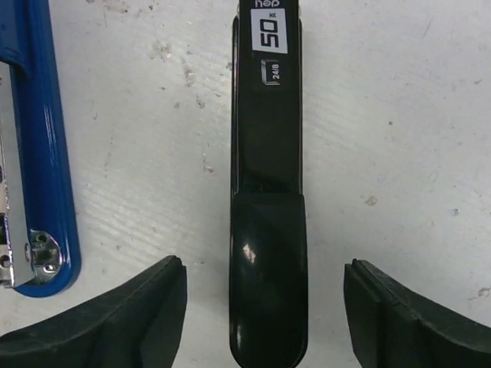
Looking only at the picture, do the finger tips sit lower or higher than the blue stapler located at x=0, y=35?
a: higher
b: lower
b
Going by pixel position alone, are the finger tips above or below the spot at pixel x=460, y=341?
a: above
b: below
a
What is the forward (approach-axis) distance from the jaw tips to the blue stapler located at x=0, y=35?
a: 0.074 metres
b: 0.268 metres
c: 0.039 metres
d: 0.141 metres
a
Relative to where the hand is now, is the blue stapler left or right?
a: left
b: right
a
